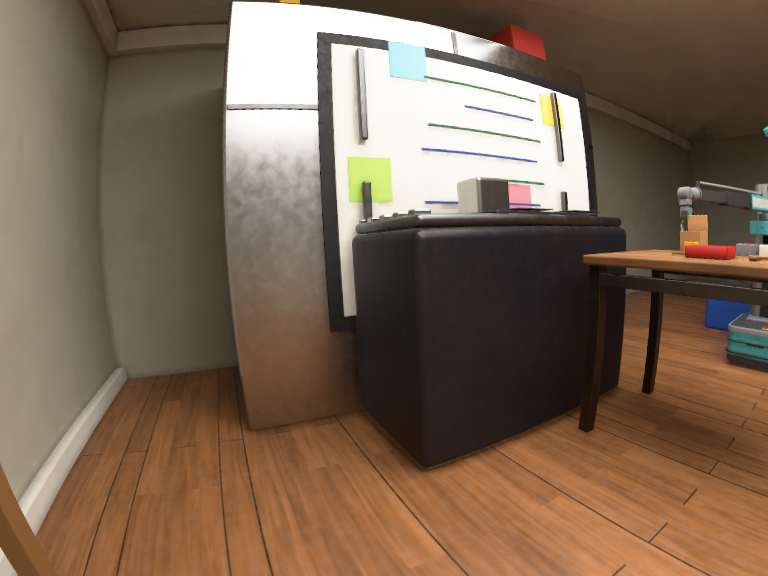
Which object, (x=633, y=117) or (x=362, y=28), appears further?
(x=633, y=117)

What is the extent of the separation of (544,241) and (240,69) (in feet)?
5.098

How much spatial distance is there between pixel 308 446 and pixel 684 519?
58.90 inches

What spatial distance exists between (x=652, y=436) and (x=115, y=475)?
2305 millimetres

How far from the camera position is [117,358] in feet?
7.648

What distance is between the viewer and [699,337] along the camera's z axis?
2.438 metres

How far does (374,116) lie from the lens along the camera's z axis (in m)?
1.750

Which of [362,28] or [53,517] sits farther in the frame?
[362,28]

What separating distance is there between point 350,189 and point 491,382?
1.054 meters

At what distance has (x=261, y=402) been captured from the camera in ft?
5.543

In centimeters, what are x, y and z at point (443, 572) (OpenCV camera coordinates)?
(16.0, 76.4, 82.0)

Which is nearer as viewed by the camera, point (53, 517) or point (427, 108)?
point (53, 517)

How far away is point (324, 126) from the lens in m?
1.663

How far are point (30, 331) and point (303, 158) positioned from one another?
1495mm

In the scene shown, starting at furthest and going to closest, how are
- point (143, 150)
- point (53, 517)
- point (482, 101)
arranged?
point (143, 150)
point (482, 101)
point (53, 517)

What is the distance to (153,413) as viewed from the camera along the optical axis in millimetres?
1829

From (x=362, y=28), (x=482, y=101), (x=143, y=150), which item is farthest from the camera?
(x=143, y=150)

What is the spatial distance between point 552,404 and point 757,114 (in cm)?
595.7

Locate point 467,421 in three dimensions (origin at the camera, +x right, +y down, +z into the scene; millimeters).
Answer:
(317, 507, 1368)

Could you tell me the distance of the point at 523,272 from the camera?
1407 mm

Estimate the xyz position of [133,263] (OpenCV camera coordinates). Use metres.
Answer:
(-1.801, -0.176, 2.339)

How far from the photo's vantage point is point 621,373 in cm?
203.4

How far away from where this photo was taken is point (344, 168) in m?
1.719
